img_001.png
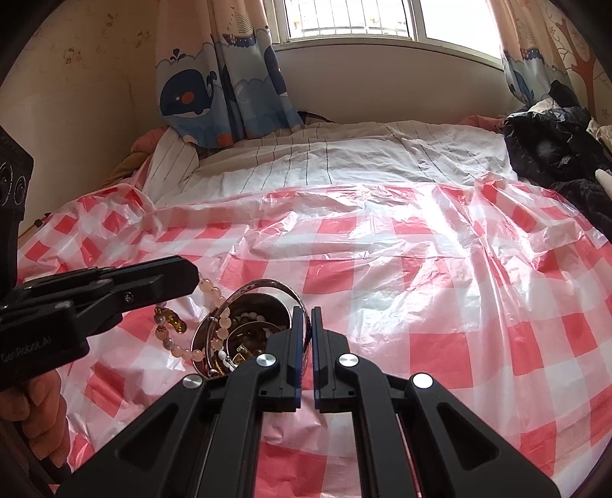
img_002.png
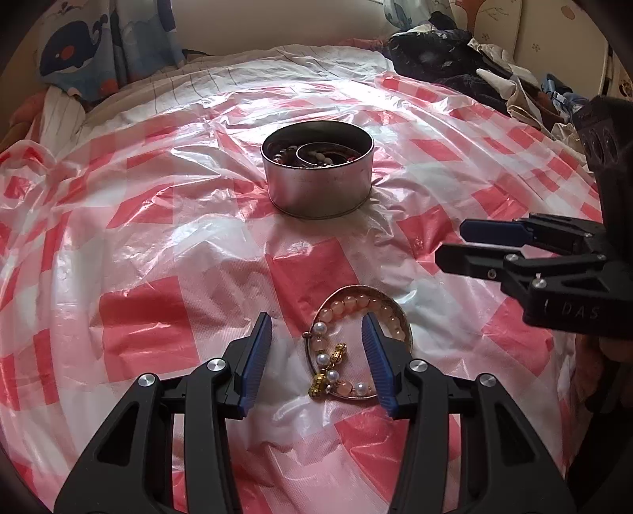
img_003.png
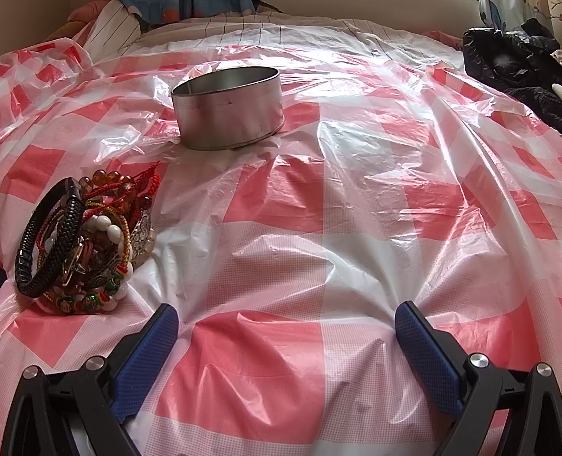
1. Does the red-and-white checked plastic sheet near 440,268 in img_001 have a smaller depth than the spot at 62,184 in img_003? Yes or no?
No
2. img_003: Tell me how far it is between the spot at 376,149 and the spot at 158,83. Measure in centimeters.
26.2 cm
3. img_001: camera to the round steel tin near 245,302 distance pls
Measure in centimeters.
22.7 cm
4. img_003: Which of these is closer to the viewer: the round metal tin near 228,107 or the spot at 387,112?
The round metal tin near 228,107
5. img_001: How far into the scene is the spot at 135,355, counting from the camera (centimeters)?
19.4 cm
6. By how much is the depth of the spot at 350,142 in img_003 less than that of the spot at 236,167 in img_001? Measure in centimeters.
48.3 cm
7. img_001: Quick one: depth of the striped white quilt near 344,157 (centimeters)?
59.7 cm
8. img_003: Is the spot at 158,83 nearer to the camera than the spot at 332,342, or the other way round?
The spot at 332,342
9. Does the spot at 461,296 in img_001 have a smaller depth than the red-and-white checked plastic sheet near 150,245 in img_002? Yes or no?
No
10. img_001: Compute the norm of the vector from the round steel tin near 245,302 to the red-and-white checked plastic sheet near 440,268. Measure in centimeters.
21.9 cm
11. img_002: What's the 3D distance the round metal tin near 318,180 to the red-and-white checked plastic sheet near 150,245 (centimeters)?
12.7 cm
